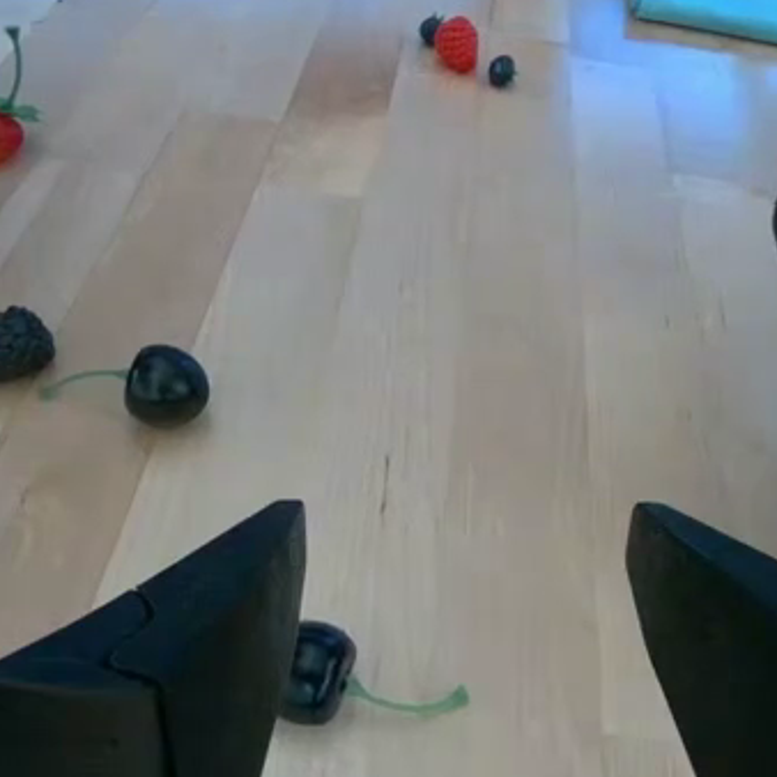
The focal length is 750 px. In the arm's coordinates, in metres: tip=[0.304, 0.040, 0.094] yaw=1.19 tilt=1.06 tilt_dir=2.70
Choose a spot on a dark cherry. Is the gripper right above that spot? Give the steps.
Dark cherry: pixel (313, 670)
Spot straight below the gripper: (406, 743)
Error right in the image ≈ -0.024 m
Error up in the image ≈ 0.011 m
Image right, in the arm's axes = (cos(yaw), sin(yaw)) = (cos(1.19), sin(1.19)) = (0.372, 0.928)
Image up, in the arm's axes = (-sin(yaw), cos(yaw)) = (-0.928, 0.372)
Move = error right · image right + error up · image up = -0.024 · (0.372, 0.928) + 0.011 · (-0.928, 0.372) = (-0.019, -0.018) m
Goal = tip + move = (0.304, 0.040) + (-0.019, -0.018) = (0.285, 0.022) m
Length of the move = √((-0.019)² + (-0.018)²) = 0.026 m
Lined up (within 0.02 m)? 0.026 ≥ 0.02, so no
